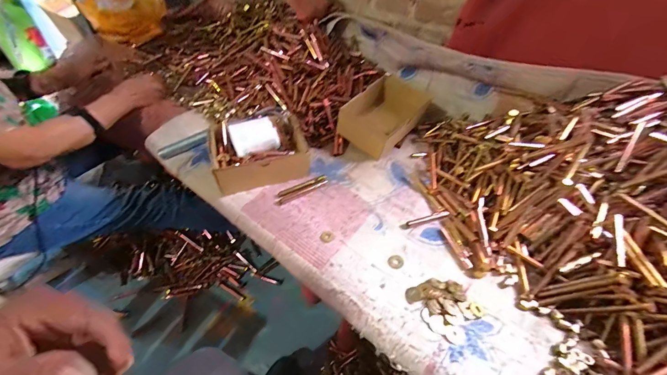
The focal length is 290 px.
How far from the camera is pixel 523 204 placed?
52.4cm

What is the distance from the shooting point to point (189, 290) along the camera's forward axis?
36.69 inches

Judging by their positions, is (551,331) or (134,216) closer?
(551,331)

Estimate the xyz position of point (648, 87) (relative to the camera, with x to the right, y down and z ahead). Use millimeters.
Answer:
(551, -174, 506)

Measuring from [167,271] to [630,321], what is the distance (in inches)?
44.72

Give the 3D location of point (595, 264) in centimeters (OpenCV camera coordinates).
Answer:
(39.0, 11.4, 43.0)

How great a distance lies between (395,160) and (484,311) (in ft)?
1.147

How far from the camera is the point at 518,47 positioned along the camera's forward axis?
649 mm

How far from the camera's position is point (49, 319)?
0.185m

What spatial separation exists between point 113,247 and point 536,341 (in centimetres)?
114.1

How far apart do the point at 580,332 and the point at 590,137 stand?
1.072 feet

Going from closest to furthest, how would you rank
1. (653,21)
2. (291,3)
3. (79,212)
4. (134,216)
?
(653,21) → (79,212) → (134,216) → (291,3)

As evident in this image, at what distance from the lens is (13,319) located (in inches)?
7.12

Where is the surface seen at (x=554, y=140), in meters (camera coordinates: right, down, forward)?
(0.403, -0.085, 0.528)

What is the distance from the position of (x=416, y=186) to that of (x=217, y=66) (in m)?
0.690

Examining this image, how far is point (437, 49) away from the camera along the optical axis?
0.703 meters

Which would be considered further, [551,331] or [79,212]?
[79,212]

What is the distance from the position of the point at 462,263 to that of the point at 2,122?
854 mm

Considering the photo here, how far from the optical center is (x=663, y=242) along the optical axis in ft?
1.334

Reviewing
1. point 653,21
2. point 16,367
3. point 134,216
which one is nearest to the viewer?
point 16,367

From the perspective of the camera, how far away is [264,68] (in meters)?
0.774

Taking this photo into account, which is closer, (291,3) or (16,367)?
(16,367)

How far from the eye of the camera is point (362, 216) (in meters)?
0.558
